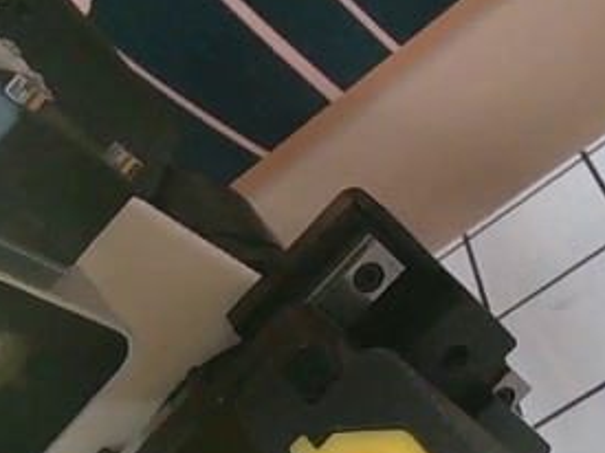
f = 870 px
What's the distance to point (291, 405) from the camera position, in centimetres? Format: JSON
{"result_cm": 13}
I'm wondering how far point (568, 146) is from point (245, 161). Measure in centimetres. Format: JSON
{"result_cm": 24}
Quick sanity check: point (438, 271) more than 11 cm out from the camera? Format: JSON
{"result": true}
